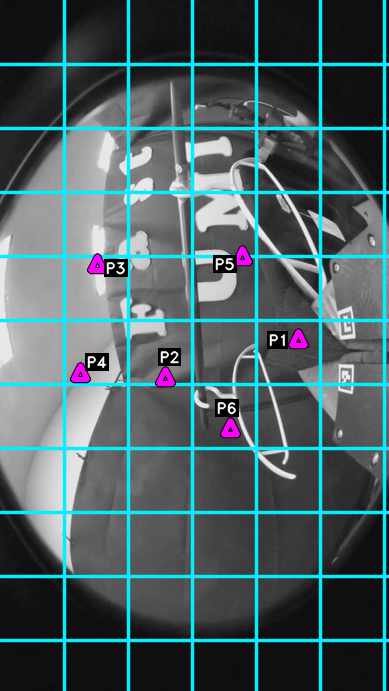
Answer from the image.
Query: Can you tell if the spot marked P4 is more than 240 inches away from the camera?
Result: Nope.
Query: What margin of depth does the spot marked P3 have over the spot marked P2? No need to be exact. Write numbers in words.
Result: Fifty-two inches.
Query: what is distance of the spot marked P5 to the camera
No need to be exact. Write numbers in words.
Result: Thirty-three inches.
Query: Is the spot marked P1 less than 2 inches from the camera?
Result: Nope.
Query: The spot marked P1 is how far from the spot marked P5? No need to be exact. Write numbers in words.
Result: Thirty-six inches.
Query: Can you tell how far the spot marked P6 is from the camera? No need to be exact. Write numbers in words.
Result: Thirty-four inches.
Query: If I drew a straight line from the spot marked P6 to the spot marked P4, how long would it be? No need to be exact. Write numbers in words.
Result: One hundred nine inches.
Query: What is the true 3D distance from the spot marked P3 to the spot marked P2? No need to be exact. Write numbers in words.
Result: One hundred eight inches.
